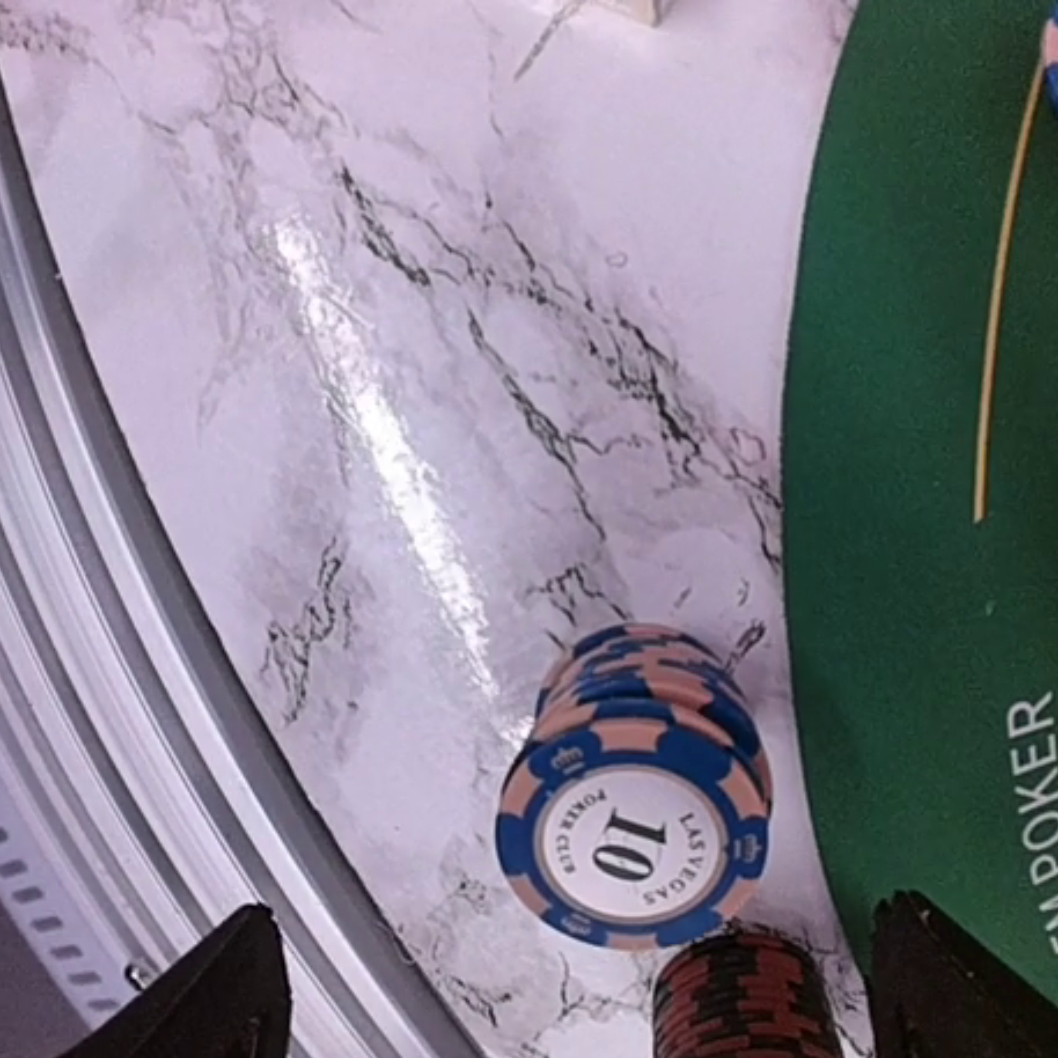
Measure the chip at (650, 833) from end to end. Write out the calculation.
Real span ≈ 3.9 cm
Endpoints: (496, 833), (767, 833)
Span in pixels = 767 - 496 = 271 px
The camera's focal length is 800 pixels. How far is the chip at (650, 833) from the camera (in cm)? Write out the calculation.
Depth = focal length · real span / span in pixels = 800 · 3.9 / 271 = 11.5 cm
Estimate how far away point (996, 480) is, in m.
0.132
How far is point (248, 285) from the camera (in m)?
0.145
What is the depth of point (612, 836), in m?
0.110
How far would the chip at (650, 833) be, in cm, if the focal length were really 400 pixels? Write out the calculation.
Depth = focal length · real span / span in pixels = 400 · 3.9 / 271 = 5.8 cm
